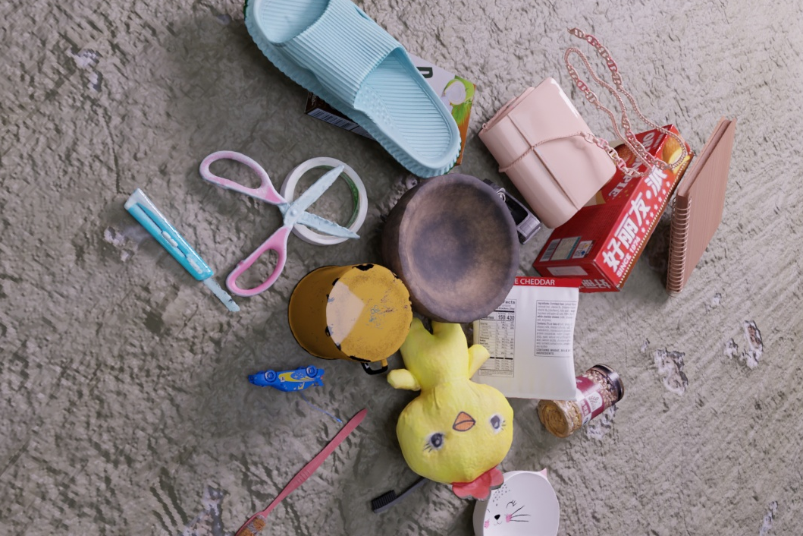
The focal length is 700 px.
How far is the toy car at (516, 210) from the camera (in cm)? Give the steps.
Edges: (486, 178), (524, 243)
True span ≈ 9.1 cm
Apparent span = sqrt((524 - 486)^2 + (243 - 178)^2) = 75 px
Distance from the camera = focal length * true span / apparent span = 700 * 9.1 / 75 = 84.9 cm
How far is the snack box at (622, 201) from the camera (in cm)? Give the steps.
Edges: (670, 135), (581, 290)
True span ≈ 23.2 cm
Apparent span = sqrt((670 - 581)^2 + (290 - 135)^2) = 179 px
Distance from the camera = focal length * true span / apparent span = 700 * 23.2 / 179 = 90.7 cm
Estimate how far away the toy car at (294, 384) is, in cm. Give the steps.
Edges: (247, 378), (341, 421)
True span ≈ 10.4 cm
Apparent span = sqrt((341 - 247)^2 + (421 - 378)^2) = 103 px
Distance from the camera = focal length * true span / apparent span = 700 * 10.4 / 103 = 70.7 cm
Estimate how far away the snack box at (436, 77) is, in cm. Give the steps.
Edges: (308, 94), (465, 144)
True span ≈ 18.6 cm
Apparent span = sqrt((465 - 308)^2 + (144 - 94)^2) = 165 px
Distance from the camera = focal length * true span / apparent span = 700 * 18.6 / 165 = 78.9 cm
